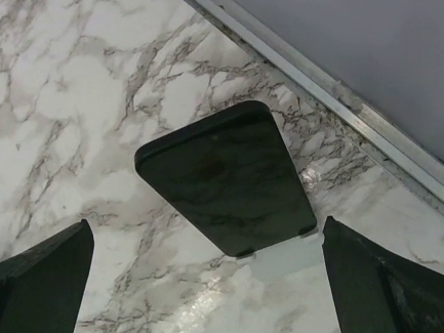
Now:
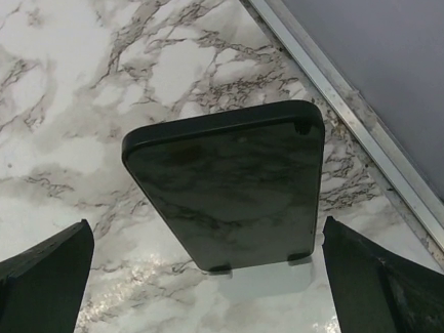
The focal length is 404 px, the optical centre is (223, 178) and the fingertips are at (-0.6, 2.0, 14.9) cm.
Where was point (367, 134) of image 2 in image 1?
[354, 116]
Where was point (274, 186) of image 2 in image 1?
[265, 175]
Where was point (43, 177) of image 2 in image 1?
[92, 211]
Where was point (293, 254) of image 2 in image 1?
[302, 228]
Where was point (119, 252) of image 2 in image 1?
[164, 260]
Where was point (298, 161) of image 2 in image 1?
[269, 149]
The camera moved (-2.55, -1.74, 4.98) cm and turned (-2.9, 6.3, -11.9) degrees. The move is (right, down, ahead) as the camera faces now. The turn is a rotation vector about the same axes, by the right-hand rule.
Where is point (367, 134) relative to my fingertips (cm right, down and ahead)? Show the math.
Match in image 1: (354, 116)
Lens distortion: small
With the camera's turn undone = (354, 116) rotated by (2.9, -6.3, 11.9) degrees = (319, 121)
Disparity in x = 319 - 367 = -48 px
Pixels from centre = 319 - 223 = 96 px
Depth = (focal length * move right - pixels from centre * move ahead) / disparity = (404 * (-2.55) - 96 * 4.98) / (-48) = (-1030.2 - 478.08) / (-48) = -1508.28 / (-48) = 31.4 cm
Right of the camera = (x - centre x) * depth / focal length = (367 - 223) * 31.4 / 404 = 11.2 cm
Down from the camera = (y - centre y) * depth / focal length = (134 - 178) * 31.4 / 404 = -3.4 cm
Offset = (right, down, depth) - fingertips = (11.2, -3.4, 31.4) - (-0.6, 2.0, 14.9) = (11.8, -5.4, 16.5) cm
Between the fingers? no
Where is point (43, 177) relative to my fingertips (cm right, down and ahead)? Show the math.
Match in image 1: (92, 211)
Lens distortion: small
With the camera's turn undone = (92, 211) rotated by (2.9, -6.3, 11.9) degrees = (39, 158)
Disparity in y = 158 - 177 = -19 px
Pixels from centre = 158 - 178 = -20 px
Depth = (focal length * move down - pixels from centre * move ahead) / disparity = (404 * (-1.74) - (-20) * 4.98) / (-19) = (-702.96 - (-99.6)) / (-19) = -603.36 / (-19) = 31.8 cm
Right of the camera = (x - centre x) * depth / focal length = (43 - 223) * 31.8 / 404 = -14.2 cm
Down from the camera = (y - centre y) * depth / focal length = (177 - 178) * 31.8 / 404 = -0.1 cm
Offset = (right, down, depth) - fingertips = (-14.2, -0.1, 31.8) - (-0.6, 2.0, 14.9) = (-13.6, -2.1, 16.9) cm
Between the fingers? no
